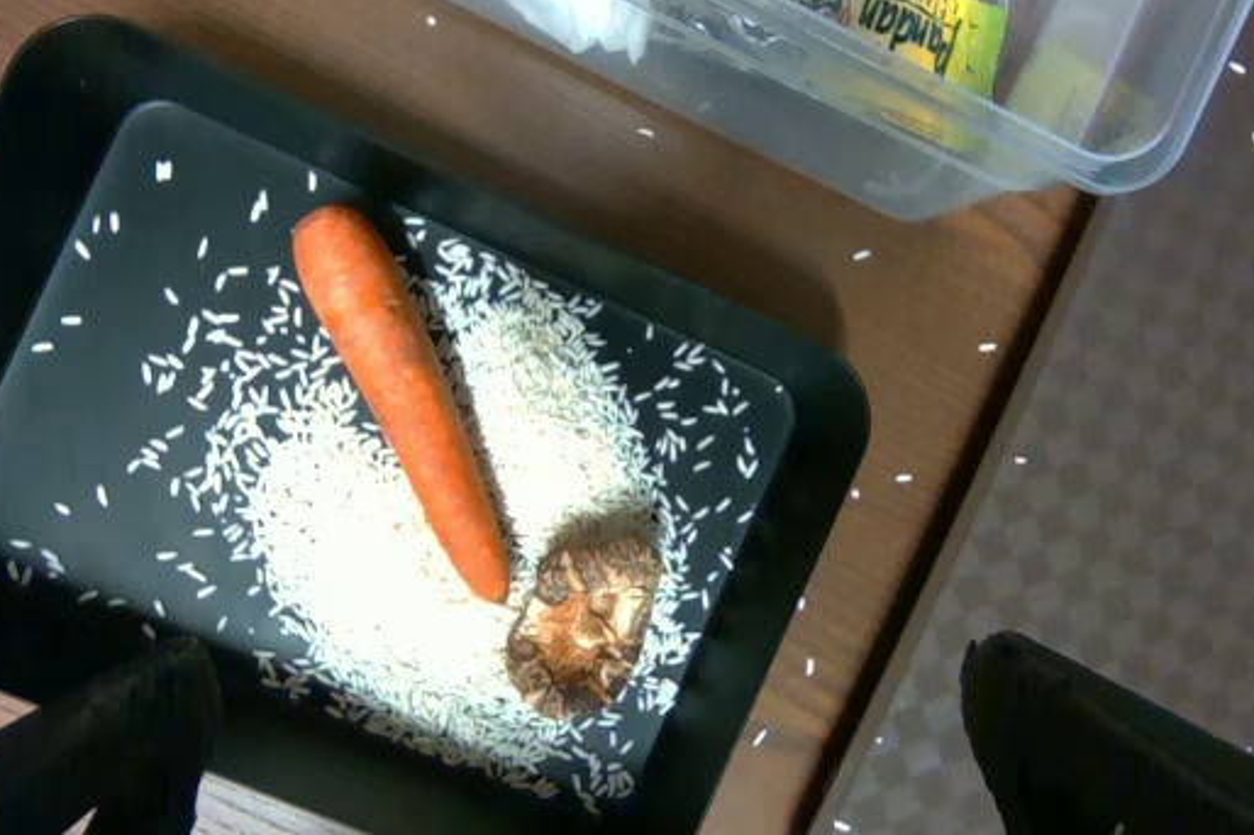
1. How long would the orange carrot be if I held it up to a ruler?
132 mm
2. How far away does the orange carrot sit from the point where this was shot?
238 mm
3. how wide would u say the orange carrot is
23 mm
